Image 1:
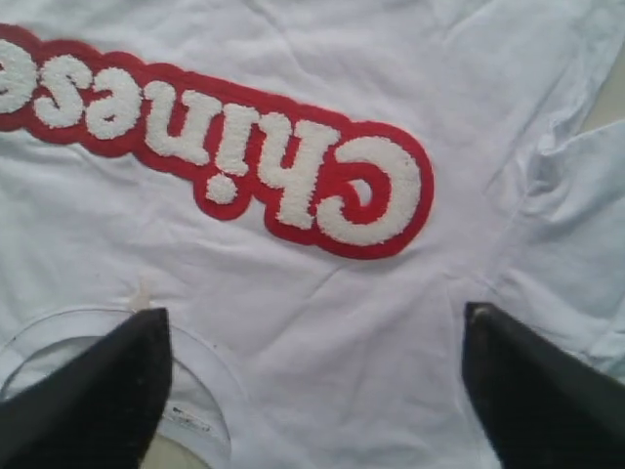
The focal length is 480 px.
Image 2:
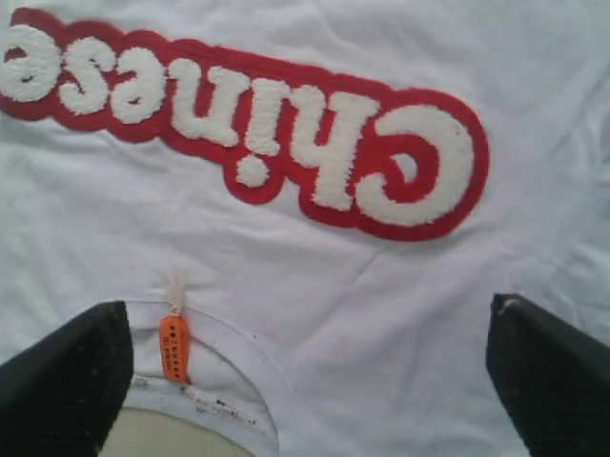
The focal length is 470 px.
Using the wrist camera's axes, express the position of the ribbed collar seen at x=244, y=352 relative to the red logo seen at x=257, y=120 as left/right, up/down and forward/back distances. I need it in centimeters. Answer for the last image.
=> left by 1.1 / down by 14.4 / forward by 2.3
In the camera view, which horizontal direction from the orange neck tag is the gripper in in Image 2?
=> right
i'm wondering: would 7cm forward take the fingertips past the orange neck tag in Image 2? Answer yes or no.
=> no
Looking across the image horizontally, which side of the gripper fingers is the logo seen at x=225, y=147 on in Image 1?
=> left
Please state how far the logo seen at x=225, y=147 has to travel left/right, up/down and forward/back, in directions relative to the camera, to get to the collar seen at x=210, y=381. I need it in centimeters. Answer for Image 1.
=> left by 1.3 / down by 15.5 / forward by 1.8
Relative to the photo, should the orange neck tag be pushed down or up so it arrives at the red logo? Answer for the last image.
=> up
